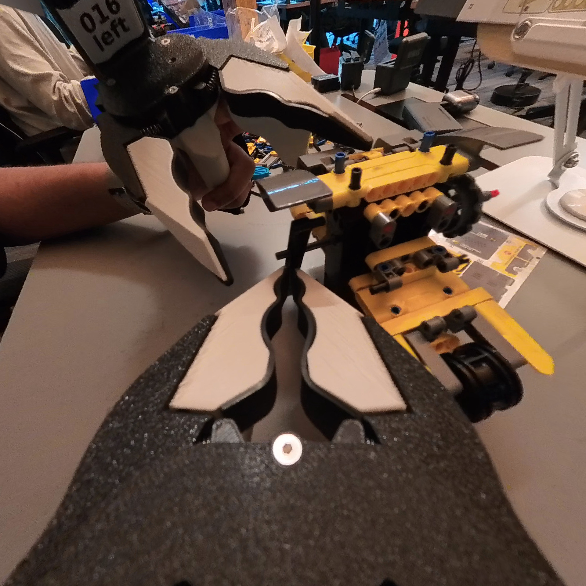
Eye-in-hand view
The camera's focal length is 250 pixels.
Measured in 3D, the distance from the spot at pixel [121, 301] to the spot at pixel [353, 367] is 25.1 centimeters.
The distance from the camera to the spot at pixel [545, 4] exceeds that to the spot at pixel [353, 367] by 11.5 centimeters.
Straight-line distance, the spot at pixel [63, 67] to the spot at pixel [565, 164]: 139.1 centimeters.
Between the spot at pixel [219, 154] and the spot at pixel [121, 301], the more distant from the lens is the spot at pixel [121, 301].
The camera's distance to the spot at pixel [428, 98] comes out to 51.6 centimeters.
The spot at pixel [565, 164] sits 28.5 centimeters from the camera.
The camera is separated from the spot at pixel [63, 67] by 84.8 centimeters.
